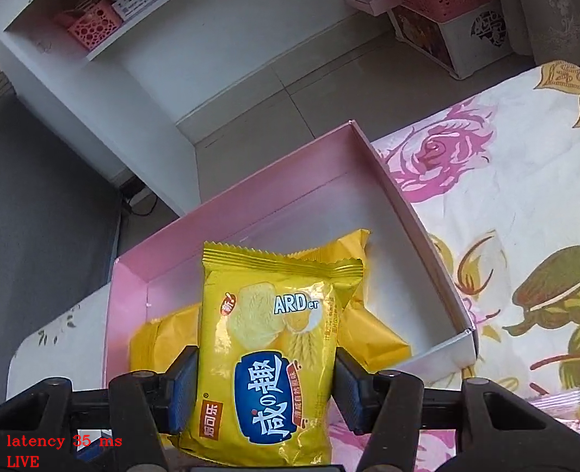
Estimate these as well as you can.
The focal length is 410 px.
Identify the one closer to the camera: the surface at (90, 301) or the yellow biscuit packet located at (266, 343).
The surface at (90, 301) and the yellow biscuit packet located at (266, 343) differ in depth, and the closer of them is the yellow biscuit packet located at (266, 343).

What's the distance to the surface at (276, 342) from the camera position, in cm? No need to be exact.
In this image, the depth of the surface at (276, 342) is roughly 13 cm.

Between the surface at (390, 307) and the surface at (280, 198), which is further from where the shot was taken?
Comparing the surface at (390, 307) and the surface at (280, 198), the more distant object is the surface at (280, 198).

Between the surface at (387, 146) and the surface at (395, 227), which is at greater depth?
Between the surface at (387, 146) and the surface at (395, 227), the greater distance from the camera belongs to the surface at (387, 146).

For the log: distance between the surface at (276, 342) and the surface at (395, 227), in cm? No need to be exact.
Taking depth into account, the surface at (276, 342) and the surface at (395, 227) are 18 cm apart.

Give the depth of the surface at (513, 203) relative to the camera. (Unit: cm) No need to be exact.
The range from the camera to the surface at (513, 203) is 25 cm.

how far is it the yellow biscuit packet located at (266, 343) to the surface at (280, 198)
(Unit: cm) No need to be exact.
Straight-line distance, the yellow biscuit packet located at (266, 343) to the surface at (280, 198): 23 cm.

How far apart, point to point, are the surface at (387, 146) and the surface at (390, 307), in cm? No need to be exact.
The surface at (390, 307) lies at a distance from the surface at (387, 146) of about 15 cm.

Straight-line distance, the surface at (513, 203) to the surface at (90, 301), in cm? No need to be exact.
The straight-line distance between the surface at (513, 203) and the surface at (90, 301) is 44 cm.

